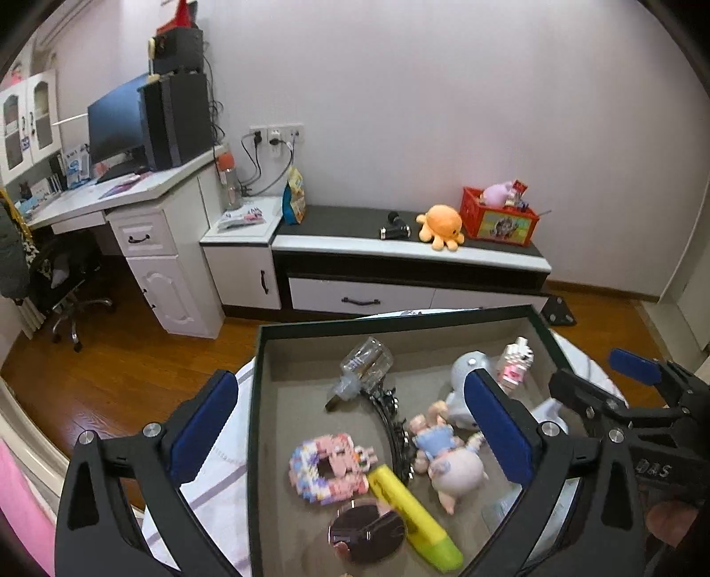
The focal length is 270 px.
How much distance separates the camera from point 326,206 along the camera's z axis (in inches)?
48.79

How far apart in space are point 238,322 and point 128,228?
0.68 m

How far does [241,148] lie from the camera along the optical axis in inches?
41.47

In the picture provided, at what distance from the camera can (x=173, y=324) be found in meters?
1.08

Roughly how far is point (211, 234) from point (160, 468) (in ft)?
3.61

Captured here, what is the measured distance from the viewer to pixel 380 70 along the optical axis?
2.716 ft

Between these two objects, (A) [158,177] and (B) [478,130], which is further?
(B) [478,130]

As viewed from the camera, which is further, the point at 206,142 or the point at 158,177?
the point at 206,142

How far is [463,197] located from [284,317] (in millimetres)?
1004

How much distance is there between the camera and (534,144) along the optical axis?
0.94 metres

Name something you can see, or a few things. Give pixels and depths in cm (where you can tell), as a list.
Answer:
- round dark glossy disc [368,533]
- clear plastic bottle [362,371]
- box [262,337]: 21.8 cm
- yellow plastic marker [413,515]: 13.8 cm

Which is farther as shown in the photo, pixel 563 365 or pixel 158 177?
pixel 158 177

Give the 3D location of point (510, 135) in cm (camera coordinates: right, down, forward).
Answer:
(74.4, -71.9, 93.8)

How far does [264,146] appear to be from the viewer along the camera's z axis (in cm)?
105.0

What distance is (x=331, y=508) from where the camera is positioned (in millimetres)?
158

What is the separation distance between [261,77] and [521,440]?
1.30m

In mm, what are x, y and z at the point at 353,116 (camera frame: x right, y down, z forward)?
(19, -732, 970)

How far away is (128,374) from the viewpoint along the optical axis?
3.052 feet
